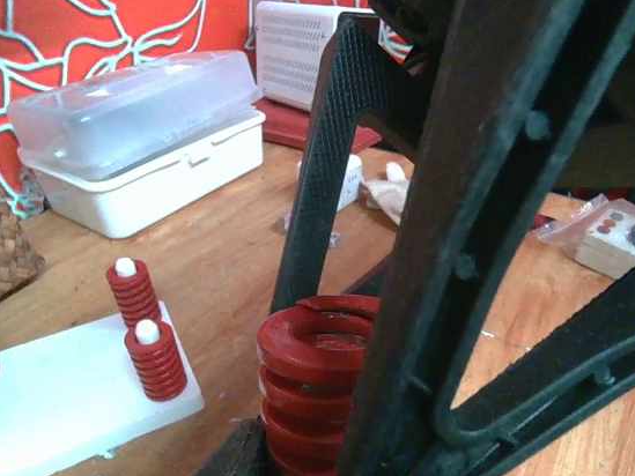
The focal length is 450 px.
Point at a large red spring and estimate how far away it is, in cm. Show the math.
Location: (128, 277)
Edge pixels: (115, 296), (152, 285)
Span in the image = sqrt((152 - 115)**2 + (296 - 285)**2) = 39 px
Real span ~ 2.8 cm
Depth = focal length * real span / span in the image = 450 * 2.8 / 39 = 32.3 cm
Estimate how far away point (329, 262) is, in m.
0.461
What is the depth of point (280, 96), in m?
0.721
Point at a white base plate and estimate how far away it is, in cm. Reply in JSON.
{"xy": [65, 401], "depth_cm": 30.9}
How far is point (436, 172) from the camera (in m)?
0.049
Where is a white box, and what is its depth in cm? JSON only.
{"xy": [116, 206], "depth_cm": 47.0}
